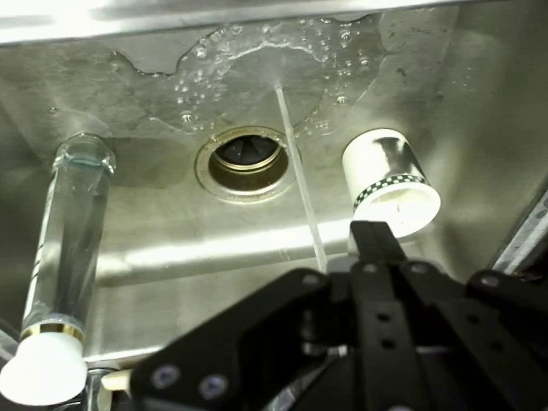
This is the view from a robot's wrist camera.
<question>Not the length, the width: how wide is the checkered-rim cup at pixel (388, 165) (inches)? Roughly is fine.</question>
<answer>roughly 3 in</answer>
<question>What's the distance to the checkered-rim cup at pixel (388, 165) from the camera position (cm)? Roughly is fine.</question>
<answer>roughly 40 cm</answer>
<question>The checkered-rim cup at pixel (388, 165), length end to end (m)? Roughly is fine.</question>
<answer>roughly 0.11 m</answer>
